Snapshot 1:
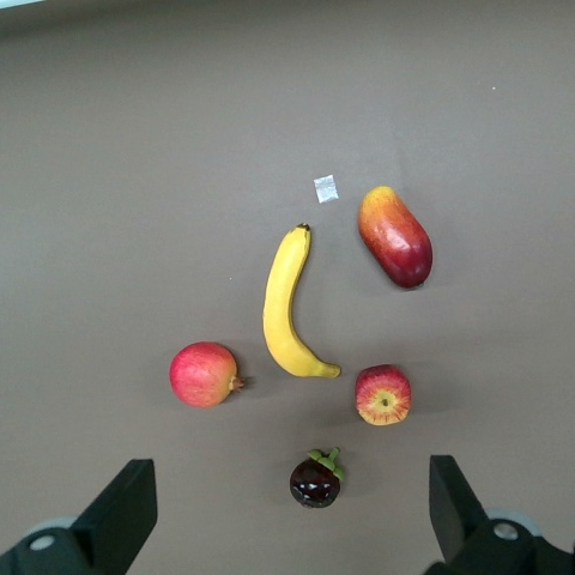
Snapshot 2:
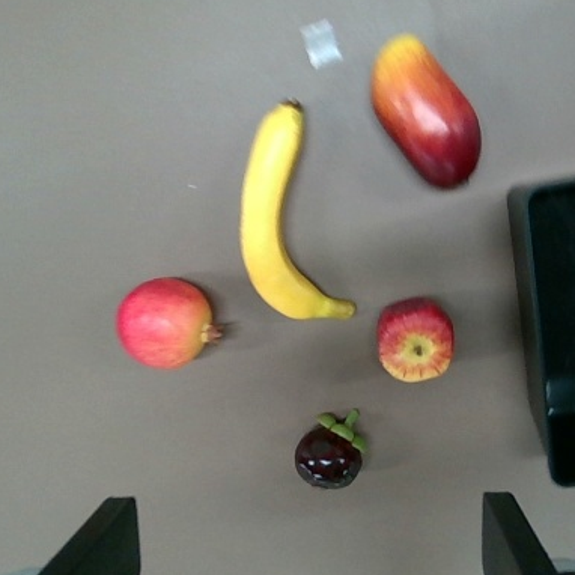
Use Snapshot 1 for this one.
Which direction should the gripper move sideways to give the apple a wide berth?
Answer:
left
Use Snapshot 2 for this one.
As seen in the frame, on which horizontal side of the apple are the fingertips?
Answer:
left
